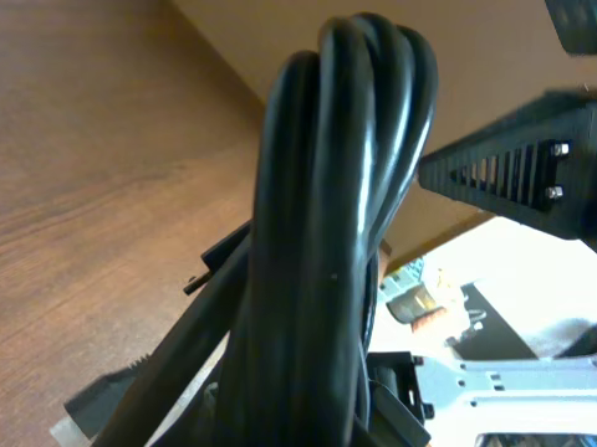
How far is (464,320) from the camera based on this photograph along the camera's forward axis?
2362 mm

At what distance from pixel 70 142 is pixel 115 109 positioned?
108mm

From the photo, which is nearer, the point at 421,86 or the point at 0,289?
the point at 421,86

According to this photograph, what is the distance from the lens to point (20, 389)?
11.97 inches

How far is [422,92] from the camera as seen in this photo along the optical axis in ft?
0.255

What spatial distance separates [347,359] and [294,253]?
0.018 meters

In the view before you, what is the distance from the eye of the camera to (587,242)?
0.194 meters

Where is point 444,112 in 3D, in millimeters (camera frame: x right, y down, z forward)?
(276, -211, 779)

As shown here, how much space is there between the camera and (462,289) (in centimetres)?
246.1

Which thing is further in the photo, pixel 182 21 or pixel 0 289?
pixel 182 21

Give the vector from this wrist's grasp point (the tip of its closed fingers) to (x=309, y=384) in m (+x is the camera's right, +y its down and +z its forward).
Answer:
(0.007, -0.010, -0.034)

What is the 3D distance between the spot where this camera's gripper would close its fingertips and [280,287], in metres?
0.039

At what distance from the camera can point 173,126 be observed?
0.632 m

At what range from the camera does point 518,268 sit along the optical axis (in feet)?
7.466

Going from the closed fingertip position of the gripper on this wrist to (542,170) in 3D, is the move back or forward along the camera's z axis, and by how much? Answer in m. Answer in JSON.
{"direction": "forward", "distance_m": 0.101}

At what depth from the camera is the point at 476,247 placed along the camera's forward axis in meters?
2.316

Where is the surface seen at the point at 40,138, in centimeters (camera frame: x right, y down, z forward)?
(-29.6, -9.8, 44.5)

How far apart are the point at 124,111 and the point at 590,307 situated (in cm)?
249.2

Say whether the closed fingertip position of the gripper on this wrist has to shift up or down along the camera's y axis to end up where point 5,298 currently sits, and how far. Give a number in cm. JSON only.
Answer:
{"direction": "down", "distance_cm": 3.1}

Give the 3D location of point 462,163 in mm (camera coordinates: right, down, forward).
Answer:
(82, -30, 208)

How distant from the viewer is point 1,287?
0.334 metres

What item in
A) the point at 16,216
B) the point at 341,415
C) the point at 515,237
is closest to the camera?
the point at 341,415

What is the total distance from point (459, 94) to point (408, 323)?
1.913 m

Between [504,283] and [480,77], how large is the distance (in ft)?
6.267

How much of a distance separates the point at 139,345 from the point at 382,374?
0.768 feet

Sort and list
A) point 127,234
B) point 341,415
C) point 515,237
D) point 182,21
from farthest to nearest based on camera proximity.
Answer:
1. point 515,237
2. point 182,21
3. point 127,234
4. point 341,415

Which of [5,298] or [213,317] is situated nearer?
[213,317]
